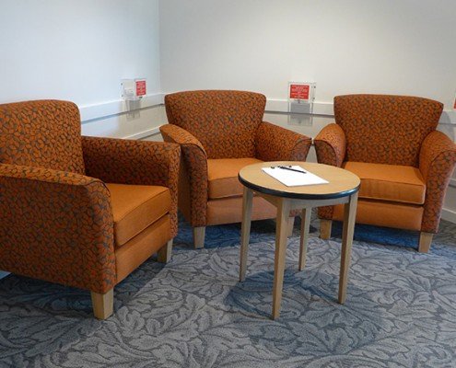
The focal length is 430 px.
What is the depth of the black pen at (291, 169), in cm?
211.7
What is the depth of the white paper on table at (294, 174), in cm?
197.6
